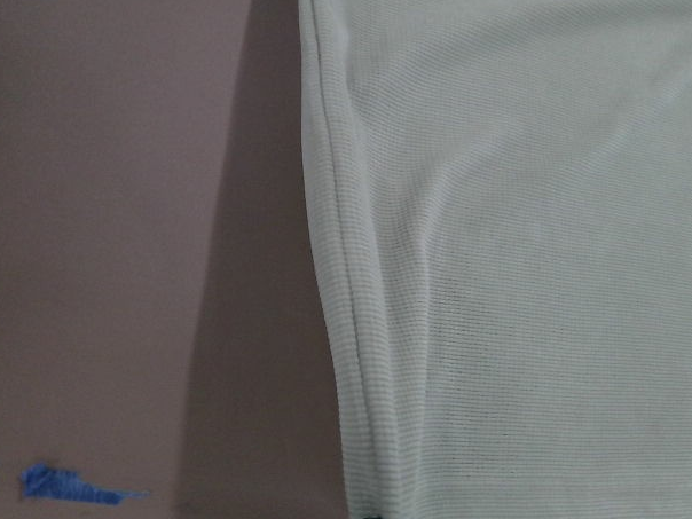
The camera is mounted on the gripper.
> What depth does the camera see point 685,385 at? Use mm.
I'd say 287 millimeters.
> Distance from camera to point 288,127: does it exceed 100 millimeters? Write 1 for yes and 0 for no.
1
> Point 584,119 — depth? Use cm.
About 29.3 centimeters from the camera.
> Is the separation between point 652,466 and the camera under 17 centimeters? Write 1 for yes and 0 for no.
0
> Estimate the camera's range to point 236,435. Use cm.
The camera is 21.5 centimeters from point 236,435.
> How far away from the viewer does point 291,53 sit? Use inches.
9.7 inches.
